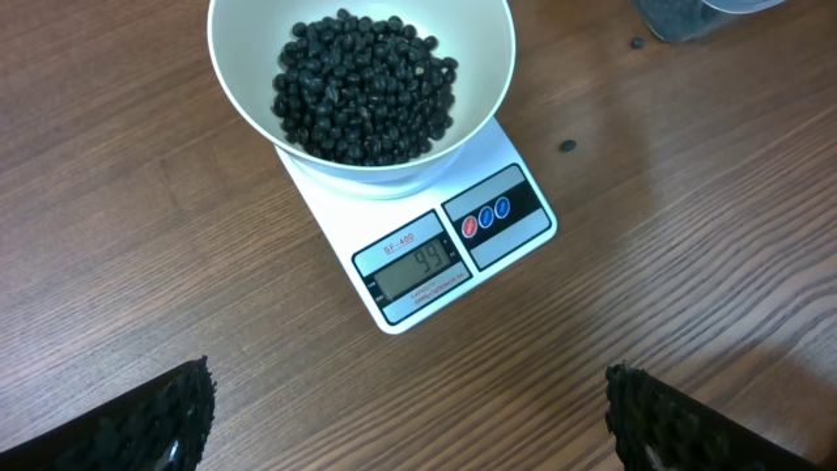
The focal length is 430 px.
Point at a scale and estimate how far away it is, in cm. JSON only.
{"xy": [425, 233], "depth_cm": 29.5}
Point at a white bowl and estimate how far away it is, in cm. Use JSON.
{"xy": [472, 26], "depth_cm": 27.3}
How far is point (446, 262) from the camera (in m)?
0.297
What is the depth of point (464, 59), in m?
0.289
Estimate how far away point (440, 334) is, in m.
0.304
